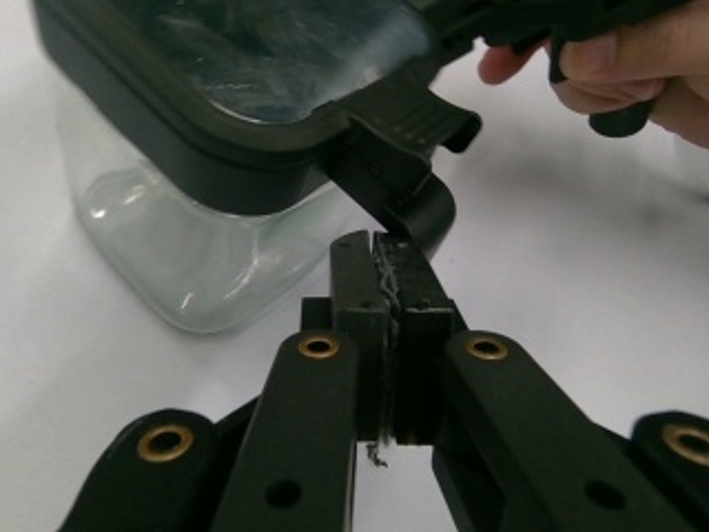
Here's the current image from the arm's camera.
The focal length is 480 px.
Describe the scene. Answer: A clear container with a dark lid sits on a white surface, with a black gripper reaching toward a latch on the lid. At the top right, a person's fingers hold a black device.
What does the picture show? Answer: A black gripper is next to the latch of a clear, dark-lidded container, with part of a hand visible at the top right.
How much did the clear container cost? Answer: I can't tell its price from the photo.
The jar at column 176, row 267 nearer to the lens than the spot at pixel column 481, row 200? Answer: yes
